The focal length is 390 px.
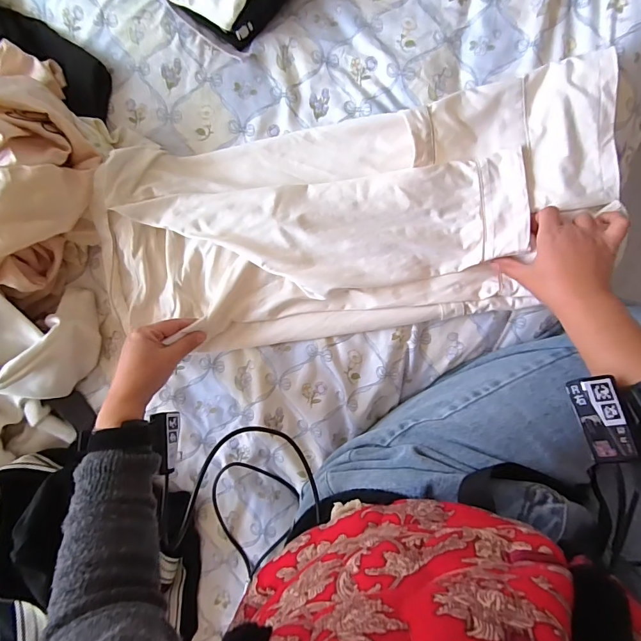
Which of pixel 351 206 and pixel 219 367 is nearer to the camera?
pixel 351 206

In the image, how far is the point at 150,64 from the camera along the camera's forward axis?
0.525m

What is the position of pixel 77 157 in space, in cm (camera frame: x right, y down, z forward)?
(-29.9, -20.1, 48.7)

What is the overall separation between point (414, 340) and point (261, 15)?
463 mm

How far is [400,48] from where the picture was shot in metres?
0.495

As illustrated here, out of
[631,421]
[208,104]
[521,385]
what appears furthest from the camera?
[208,104]

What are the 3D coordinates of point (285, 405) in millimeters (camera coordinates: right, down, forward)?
(-48, 117, 539)

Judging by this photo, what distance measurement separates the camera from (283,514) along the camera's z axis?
21.55 inches

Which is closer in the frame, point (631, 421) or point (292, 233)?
point (631, 421)

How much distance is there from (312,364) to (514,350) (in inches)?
10.30

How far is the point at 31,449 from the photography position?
55.7 cm

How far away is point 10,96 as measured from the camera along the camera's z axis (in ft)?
1.444

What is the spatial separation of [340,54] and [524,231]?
12.73 inches

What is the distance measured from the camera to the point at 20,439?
57.0 centimetres

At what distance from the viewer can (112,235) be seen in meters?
0.511

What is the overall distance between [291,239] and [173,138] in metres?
0.220

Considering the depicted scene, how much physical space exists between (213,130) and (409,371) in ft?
1.369

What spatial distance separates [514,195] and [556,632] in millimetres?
429

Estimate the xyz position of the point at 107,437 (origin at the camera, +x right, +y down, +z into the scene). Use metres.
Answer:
(-0.218, 0.119, 0.403)

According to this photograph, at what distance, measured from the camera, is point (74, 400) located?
0.559 meters

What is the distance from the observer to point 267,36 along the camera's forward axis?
51.9cm

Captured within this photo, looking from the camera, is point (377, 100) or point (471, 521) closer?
point (471, 521)

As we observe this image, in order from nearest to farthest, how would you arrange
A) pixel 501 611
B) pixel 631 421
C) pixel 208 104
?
pixel 501 611 → pixel 631 421 → pixel 208 104
